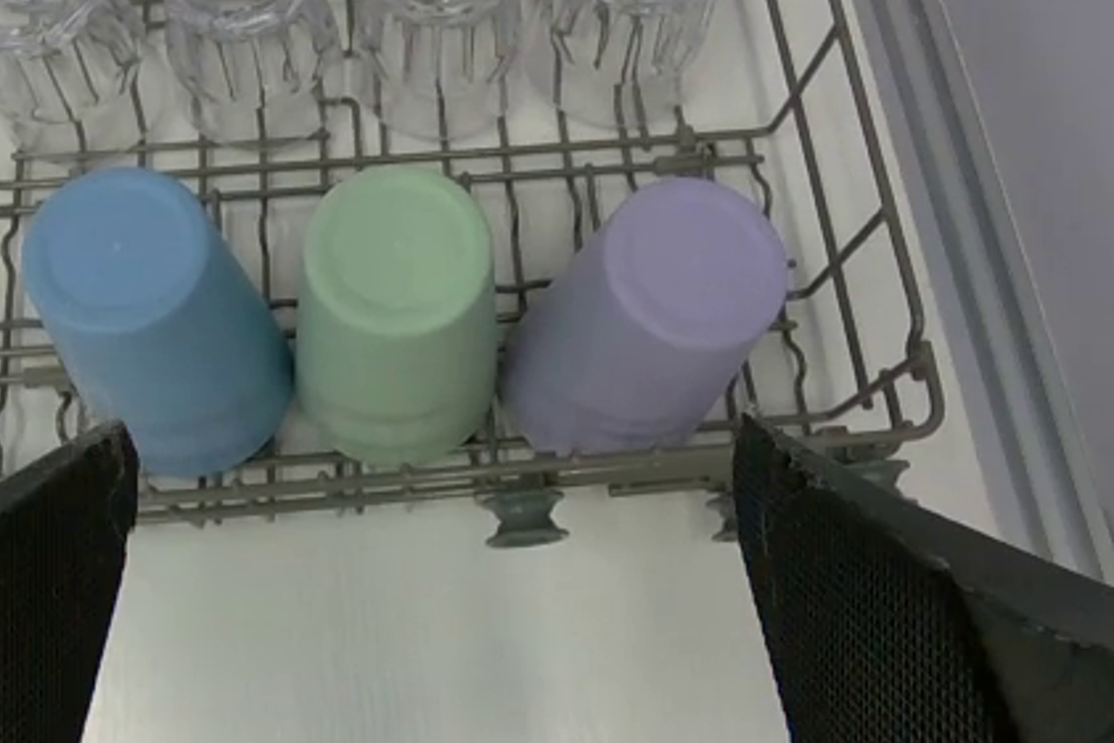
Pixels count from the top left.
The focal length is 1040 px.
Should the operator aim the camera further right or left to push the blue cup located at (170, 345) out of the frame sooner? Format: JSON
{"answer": "right"}
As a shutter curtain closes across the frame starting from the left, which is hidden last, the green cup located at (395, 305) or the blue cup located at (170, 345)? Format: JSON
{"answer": "the green cup"}
